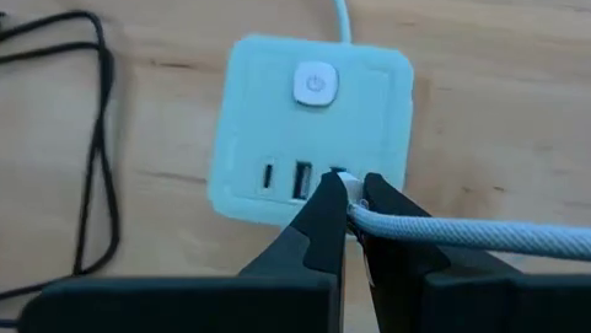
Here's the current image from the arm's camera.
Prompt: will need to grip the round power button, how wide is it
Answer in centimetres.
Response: 1.5

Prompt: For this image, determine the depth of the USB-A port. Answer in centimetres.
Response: 13.6

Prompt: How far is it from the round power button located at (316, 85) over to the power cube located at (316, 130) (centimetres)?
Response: 1.6

